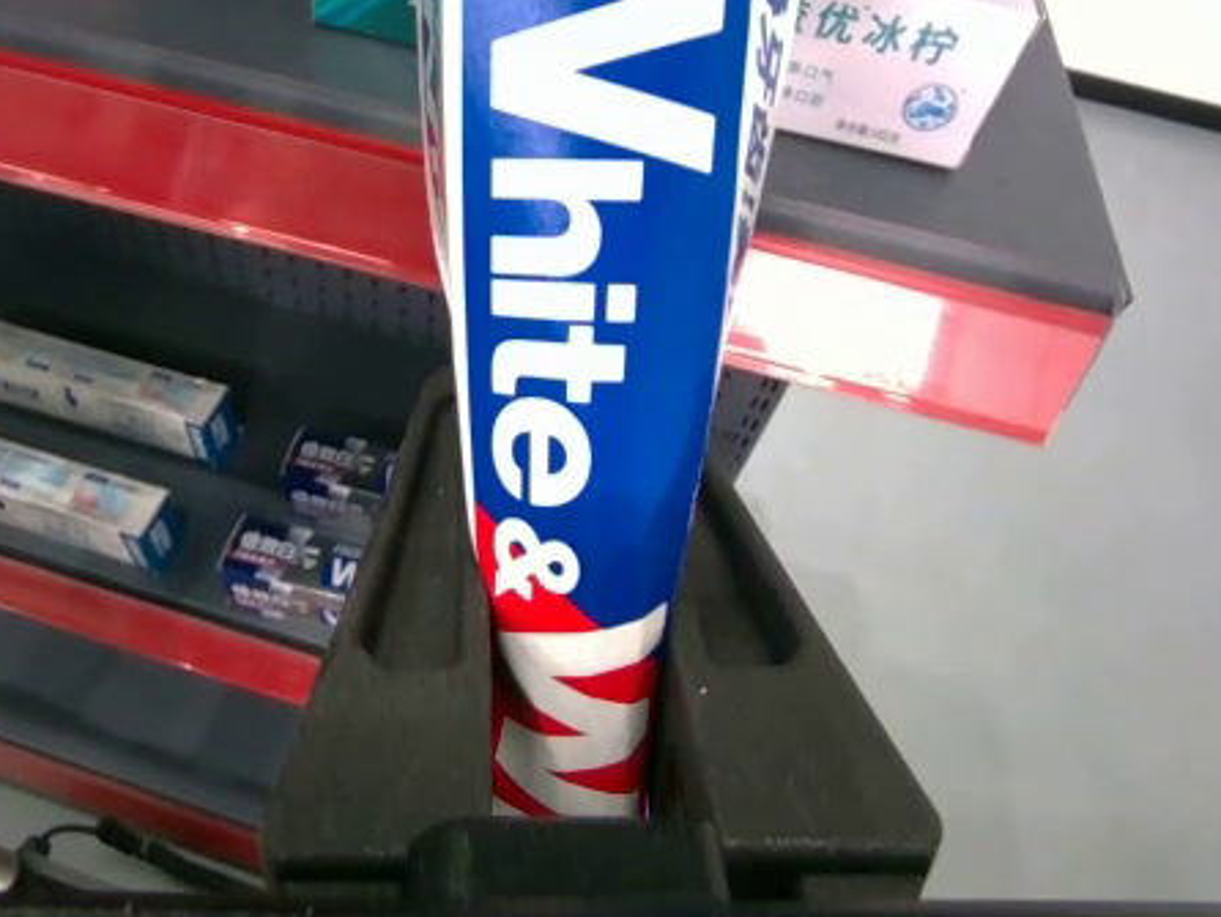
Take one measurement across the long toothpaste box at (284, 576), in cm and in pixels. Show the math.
Physical size ~ 7.3 cm
Endpoints: (272, 617), (301, 525)
Apparent size = sqrt((301 - 272)**2 + (617 - 525)**2) = 96 px
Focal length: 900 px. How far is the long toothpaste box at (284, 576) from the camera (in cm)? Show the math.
Distance from the camera = focal length * physical size / apparent size = 900 * 7.3 / 96 = 68.4 cm
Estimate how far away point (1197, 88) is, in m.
2.346
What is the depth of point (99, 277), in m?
0.873
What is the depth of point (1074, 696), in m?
1.268
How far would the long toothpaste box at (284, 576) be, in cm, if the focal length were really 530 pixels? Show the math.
Distance from the camera = focal length * physical size / apparent size = 530 * 7.3 / 96 = 40.3 cm
